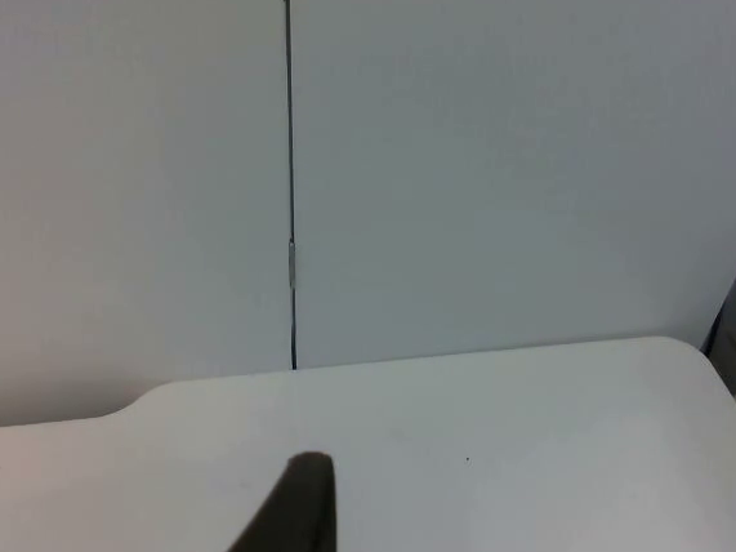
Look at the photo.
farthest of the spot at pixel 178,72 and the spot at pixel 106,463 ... The spot at pixel 106,463
